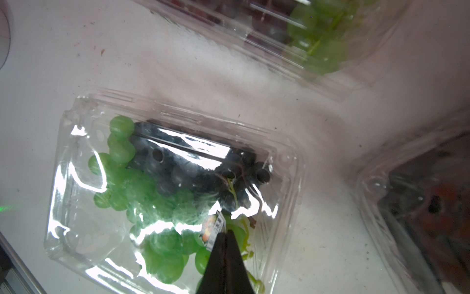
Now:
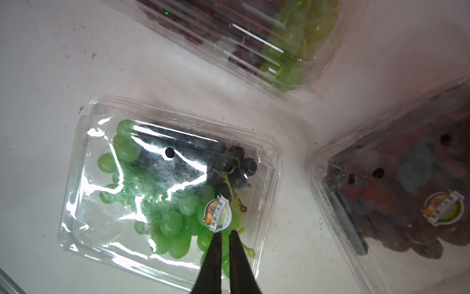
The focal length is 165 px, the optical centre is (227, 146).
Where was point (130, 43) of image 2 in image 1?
[136, 35]
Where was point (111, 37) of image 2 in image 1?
[118, 30]
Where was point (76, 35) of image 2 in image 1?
[86, 32]
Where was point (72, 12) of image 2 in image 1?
[82, 8]
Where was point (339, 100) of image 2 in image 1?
[398, 87]
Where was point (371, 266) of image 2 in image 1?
out of view
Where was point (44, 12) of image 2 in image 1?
[58, 11]
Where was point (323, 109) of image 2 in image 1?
[373, 100]
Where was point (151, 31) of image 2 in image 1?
[158, 19]
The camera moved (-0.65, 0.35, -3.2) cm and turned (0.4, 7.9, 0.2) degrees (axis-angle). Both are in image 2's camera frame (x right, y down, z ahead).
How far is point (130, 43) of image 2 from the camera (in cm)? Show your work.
Match in image 1: (136, 35)
Lens distortion: small, but non-square pixels can throw off triangulation
Depth by eye ~ 19.7 cm
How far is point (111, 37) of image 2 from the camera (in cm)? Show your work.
Match in image 1: (118, 30)
Lens distortion: small, but non-square pixels can throw off triangulation
Depth by eye ~ 19.8 cm
